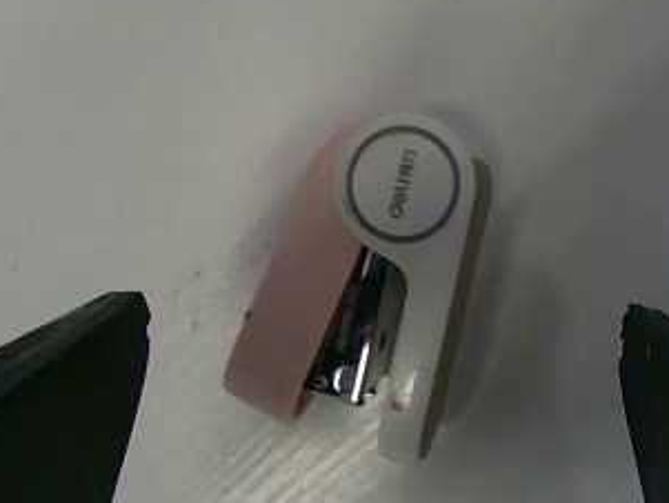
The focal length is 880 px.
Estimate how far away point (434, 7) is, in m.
0.180
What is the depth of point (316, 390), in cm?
17.0
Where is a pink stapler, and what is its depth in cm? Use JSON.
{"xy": [361, 297], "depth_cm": 16.3}
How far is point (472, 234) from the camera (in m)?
0.162
